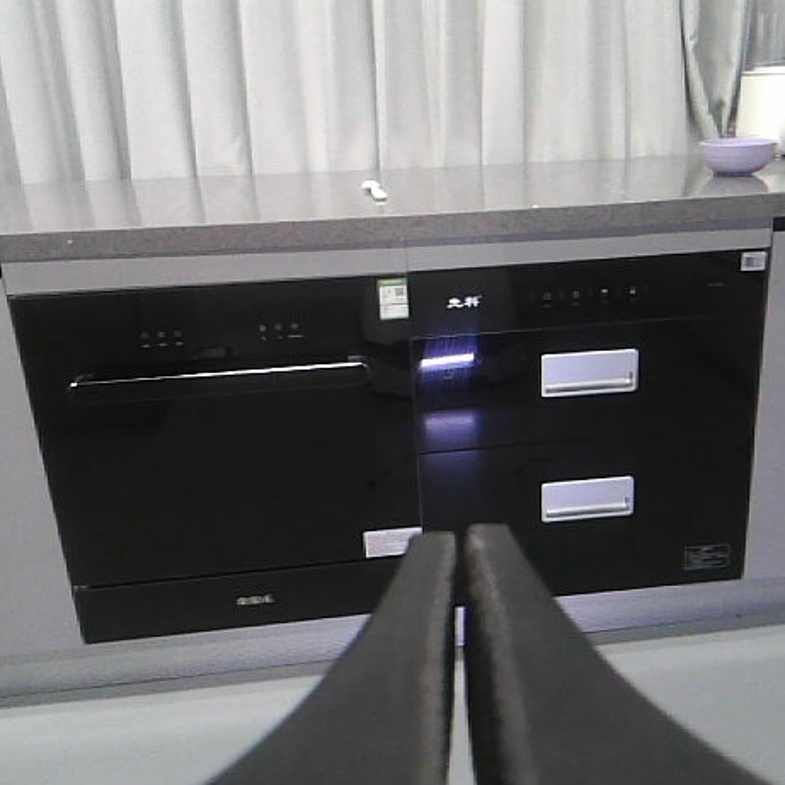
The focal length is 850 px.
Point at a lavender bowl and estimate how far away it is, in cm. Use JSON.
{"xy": [733, 154], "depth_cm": 147.4}
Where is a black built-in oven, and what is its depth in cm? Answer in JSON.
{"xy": [252, 441], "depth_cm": 137.4}
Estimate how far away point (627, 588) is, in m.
1.575
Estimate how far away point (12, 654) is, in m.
1.451
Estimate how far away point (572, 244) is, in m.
1.323
